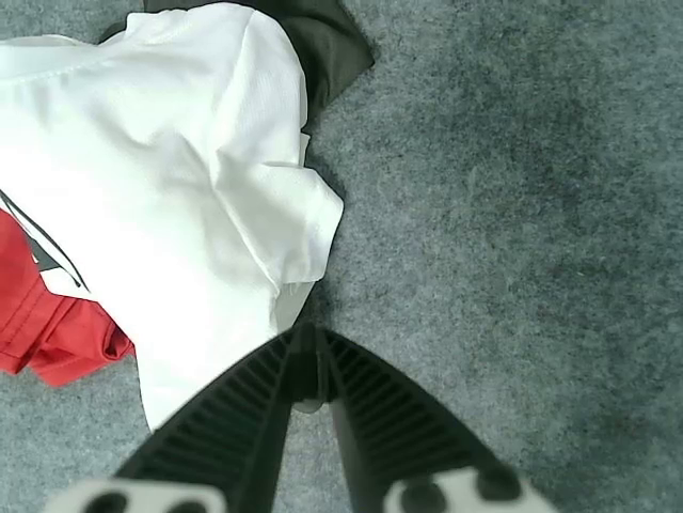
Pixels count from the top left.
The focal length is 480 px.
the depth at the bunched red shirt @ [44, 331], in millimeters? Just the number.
263
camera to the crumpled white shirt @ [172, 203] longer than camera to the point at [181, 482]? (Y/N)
Y.
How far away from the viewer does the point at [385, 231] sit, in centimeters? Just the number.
26.0
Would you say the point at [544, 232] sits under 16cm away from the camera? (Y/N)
N.
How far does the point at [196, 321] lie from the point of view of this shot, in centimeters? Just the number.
20.4
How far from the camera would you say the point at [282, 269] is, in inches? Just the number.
8.5
